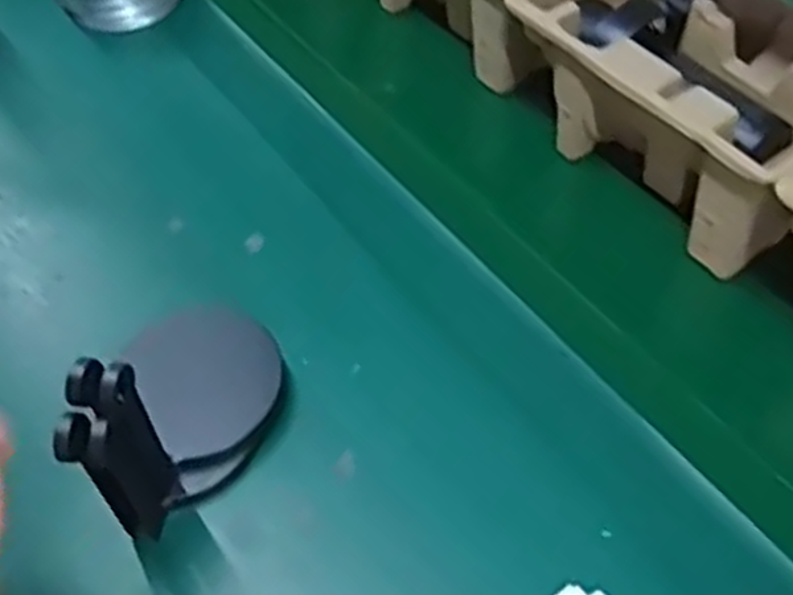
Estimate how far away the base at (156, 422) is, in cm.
45.1
